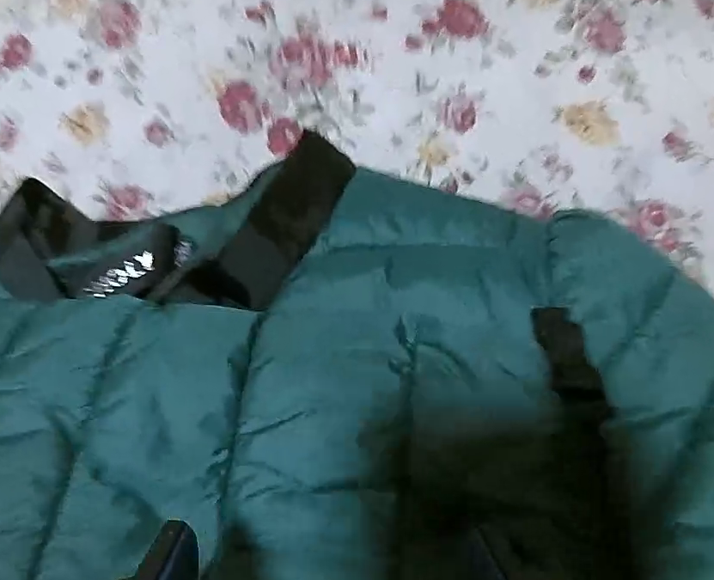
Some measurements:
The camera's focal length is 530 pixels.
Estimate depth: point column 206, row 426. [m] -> ~0.143 meters
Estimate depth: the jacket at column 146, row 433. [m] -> ~0.141 meters
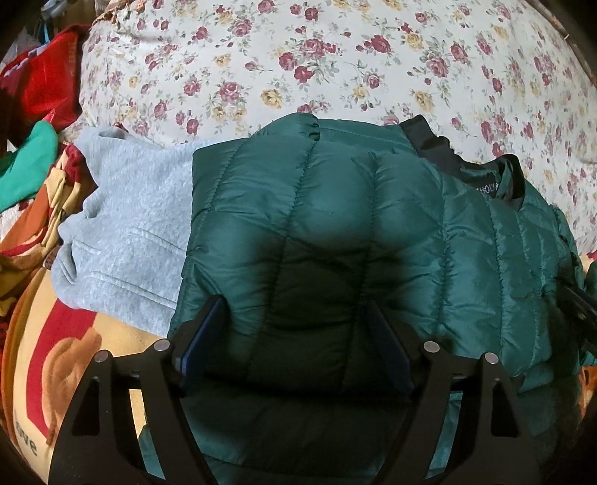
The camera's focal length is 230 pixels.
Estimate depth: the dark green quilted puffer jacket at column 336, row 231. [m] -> ~0.121 meters
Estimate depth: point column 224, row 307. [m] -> ~0.105 meters
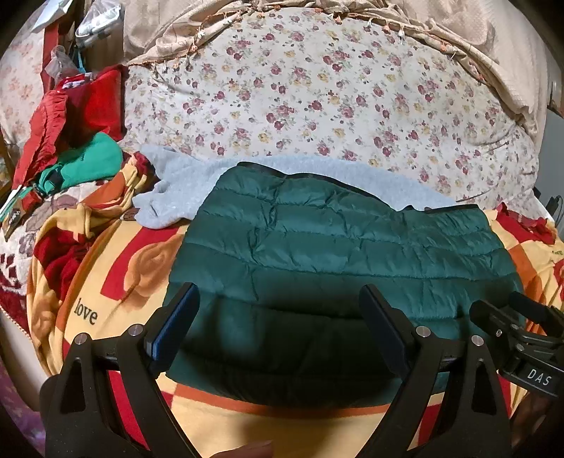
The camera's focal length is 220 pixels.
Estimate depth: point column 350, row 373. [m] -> ~0.115 meters
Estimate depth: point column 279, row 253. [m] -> ~0.182 meters
